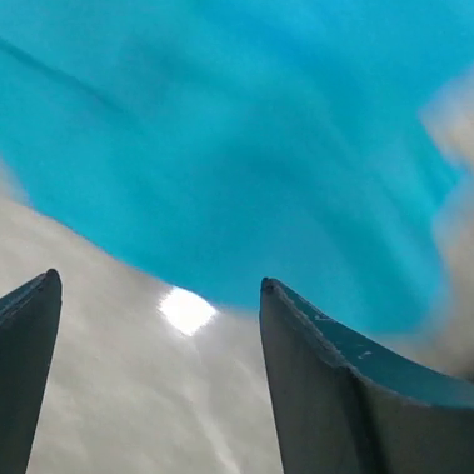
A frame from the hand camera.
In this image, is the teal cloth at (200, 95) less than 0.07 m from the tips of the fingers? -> Nope
